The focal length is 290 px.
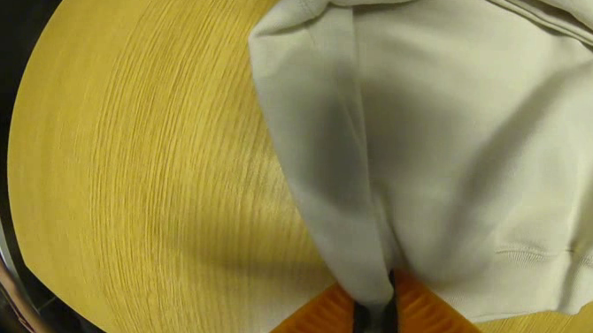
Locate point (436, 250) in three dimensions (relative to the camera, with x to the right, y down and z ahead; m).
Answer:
(0.057, 0.041, 0.103)

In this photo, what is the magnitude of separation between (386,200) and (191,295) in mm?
126

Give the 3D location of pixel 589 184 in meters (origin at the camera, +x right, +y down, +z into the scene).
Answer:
(0.143, 0.012, 0.085)

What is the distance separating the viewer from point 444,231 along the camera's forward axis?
10.1cm

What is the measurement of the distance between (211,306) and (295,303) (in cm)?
5.3

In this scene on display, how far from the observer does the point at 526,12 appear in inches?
3.02

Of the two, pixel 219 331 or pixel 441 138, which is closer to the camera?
pixel 441 138

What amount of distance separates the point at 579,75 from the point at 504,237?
0.099 meters

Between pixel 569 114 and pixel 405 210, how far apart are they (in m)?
0.093

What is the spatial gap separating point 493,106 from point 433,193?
48 mm

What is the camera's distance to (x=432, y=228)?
0.335 feet

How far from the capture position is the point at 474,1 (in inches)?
3.24

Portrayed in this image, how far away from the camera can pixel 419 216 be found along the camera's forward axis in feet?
0.339

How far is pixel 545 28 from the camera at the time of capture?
0.255ft

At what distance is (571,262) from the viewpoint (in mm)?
92

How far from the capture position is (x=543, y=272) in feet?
0.314

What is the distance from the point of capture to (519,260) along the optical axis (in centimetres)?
9.7

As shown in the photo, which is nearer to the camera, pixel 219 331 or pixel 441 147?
pixel 441 147

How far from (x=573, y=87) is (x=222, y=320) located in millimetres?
234

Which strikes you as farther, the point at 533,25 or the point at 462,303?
the point at 462,303

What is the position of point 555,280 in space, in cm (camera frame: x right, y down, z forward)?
(13.6, 7.7, 9.5)
